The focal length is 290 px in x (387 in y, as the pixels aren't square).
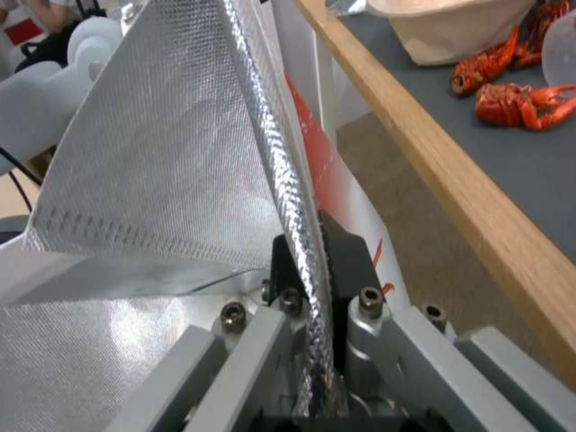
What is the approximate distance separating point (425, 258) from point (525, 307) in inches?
36.36

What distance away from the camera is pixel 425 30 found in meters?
0.32

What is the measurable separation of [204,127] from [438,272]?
1033mm

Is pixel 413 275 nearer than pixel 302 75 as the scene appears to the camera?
Yes

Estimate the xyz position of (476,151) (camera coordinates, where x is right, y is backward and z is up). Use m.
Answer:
(0.169, -0.261, 0.044)

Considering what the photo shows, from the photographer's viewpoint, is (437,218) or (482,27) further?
(437,218)

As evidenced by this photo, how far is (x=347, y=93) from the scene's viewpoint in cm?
151.6

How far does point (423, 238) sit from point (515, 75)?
852 mm

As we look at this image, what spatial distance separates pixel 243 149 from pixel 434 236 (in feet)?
3.55

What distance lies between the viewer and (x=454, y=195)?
0.787 ft

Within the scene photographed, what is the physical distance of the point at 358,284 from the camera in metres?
0.10

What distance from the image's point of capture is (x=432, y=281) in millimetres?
991

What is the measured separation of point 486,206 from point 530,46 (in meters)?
0.19

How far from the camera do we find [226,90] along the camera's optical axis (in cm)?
14.6

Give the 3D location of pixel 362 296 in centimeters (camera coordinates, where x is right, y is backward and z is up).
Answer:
(2.4, -9.6, -2.0)

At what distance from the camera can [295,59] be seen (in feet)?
4.68

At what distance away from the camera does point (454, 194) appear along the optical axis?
0.24 metres

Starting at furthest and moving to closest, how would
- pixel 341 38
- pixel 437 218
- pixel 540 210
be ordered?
1. pixel 437 218
2. pixel 341 38
3. pixel 540 210

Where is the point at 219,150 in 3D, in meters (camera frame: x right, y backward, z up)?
(-0.039, -0.163, 0.028)

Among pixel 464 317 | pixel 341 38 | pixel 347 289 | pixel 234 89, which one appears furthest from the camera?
pixel 464 317

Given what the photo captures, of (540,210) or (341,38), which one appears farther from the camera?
(341,38)

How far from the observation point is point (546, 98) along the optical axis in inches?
10.14

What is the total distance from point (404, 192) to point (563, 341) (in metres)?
1.13
